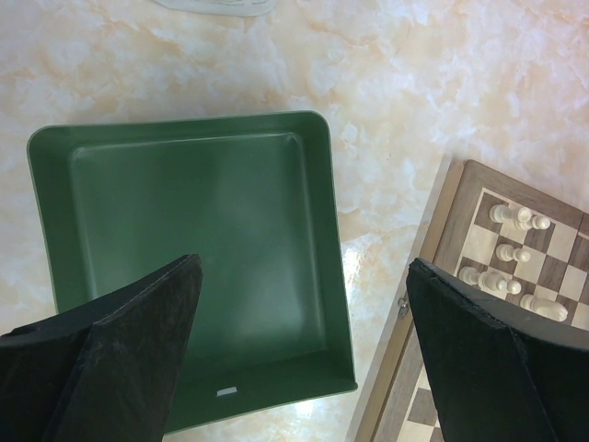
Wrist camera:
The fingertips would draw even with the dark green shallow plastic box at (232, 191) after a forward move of 12.2 cm.
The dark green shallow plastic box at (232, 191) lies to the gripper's left.
